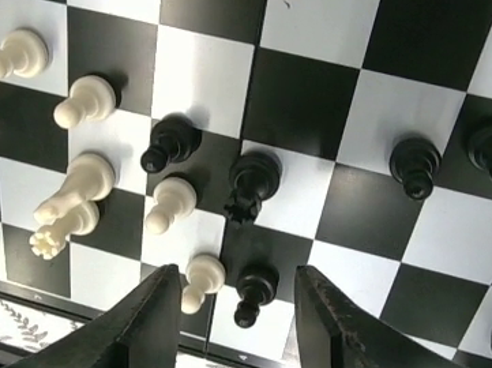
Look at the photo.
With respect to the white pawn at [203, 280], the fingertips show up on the right side of the frame.
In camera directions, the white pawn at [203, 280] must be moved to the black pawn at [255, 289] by 19 mm right, 3 mm down and 2 mm back.
